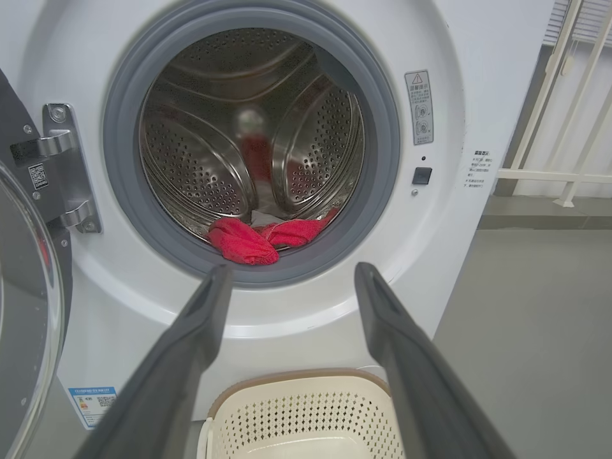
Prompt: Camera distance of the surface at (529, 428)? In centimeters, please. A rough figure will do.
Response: 60 cm.

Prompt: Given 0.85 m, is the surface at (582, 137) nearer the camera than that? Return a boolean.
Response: False

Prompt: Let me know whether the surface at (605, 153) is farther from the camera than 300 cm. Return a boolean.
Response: False

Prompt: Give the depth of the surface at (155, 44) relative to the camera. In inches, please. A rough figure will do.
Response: 12 in.

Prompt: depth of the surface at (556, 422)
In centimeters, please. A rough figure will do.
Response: 62 cm.

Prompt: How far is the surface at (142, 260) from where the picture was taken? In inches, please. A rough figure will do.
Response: 15 in.

